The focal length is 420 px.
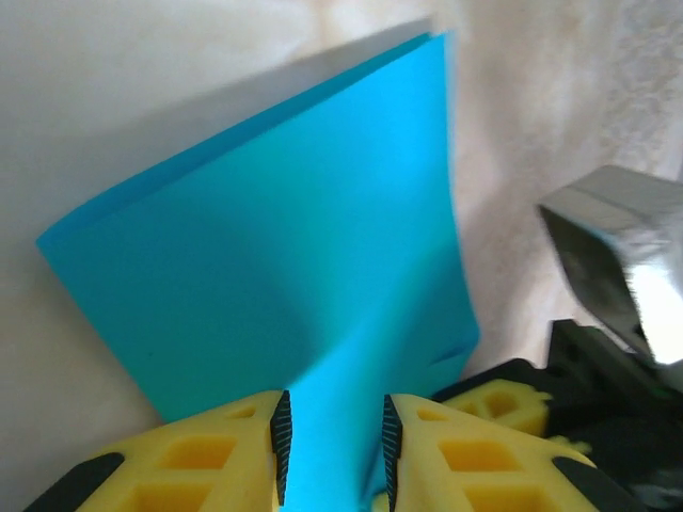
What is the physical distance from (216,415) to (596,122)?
23.0cm

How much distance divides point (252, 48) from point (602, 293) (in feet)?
0.353

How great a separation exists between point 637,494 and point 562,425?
30 mm

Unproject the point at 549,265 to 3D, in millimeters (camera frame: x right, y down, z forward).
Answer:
(112, 3, 218)

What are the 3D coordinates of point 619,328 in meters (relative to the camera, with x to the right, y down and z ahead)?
(0.079, 0.019, 0.116)

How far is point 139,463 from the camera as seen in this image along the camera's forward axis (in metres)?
0.061

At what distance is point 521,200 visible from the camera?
0.563 feet

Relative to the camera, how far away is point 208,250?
0.248ft

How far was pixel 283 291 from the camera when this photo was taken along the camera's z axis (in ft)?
0.297

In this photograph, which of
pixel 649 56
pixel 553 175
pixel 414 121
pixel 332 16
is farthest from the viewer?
pixel 649 56

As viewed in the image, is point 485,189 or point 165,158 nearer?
point 165,158

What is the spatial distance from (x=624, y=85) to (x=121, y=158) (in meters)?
0.270

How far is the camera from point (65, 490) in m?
0.054

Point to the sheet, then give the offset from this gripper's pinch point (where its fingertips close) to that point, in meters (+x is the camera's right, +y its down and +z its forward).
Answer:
(278, 268), offset (-0.013, -0.032, -0.006)

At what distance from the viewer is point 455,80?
117 mm

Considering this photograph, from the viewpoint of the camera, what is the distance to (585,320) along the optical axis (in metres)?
0.286

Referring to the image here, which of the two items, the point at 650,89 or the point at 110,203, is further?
the point at 650,89

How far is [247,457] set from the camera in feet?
0.207
